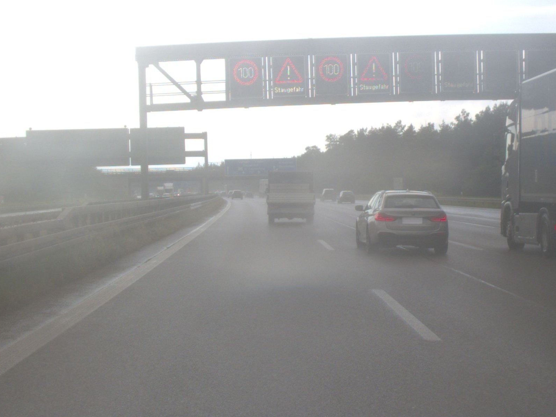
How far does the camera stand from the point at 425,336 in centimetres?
1224

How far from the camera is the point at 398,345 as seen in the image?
11497mm

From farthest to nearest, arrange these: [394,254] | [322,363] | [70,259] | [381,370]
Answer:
[394,254], [70,259], [322,363], [381,370]

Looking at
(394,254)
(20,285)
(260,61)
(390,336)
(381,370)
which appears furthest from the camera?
(260,61)

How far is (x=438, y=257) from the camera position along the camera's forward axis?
25.4 meters

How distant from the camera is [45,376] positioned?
9753mm

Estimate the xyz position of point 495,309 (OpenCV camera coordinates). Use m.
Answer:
(2.72, 1.25, 14.90)

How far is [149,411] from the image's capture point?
8093 mm

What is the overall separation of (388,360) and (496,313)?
14.1 ft

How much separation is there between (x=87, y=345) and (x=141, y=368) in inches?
64.1

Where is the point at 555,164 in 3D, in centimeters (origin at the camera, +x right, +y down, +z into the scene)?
(566, -88, 2430)

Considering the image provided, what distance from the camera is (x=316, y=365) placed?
10.2 metres

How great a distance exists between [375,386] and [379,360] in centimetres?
131

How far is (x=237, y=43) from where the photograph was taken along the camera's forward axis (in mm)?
53200

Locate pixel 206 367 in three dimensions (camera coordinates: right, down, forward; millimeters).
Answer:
(-597, 1321, 10008)

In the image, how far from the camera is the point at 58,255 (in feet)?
63.0

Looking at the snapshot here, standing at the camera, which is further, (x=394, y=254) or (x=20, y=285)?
(x=394, y=254)

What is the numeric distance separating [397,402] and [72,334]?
4.68 metres

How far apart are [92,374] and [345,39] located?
44644mm

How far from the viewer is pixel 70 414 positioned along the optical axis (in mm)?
7933

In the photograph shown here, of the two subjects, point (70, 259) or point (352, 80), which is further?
point (352, 80)

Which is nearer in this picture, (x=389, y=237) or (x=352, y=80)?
(x=389, y=237)

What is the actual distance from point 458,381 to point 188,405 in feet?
7.42
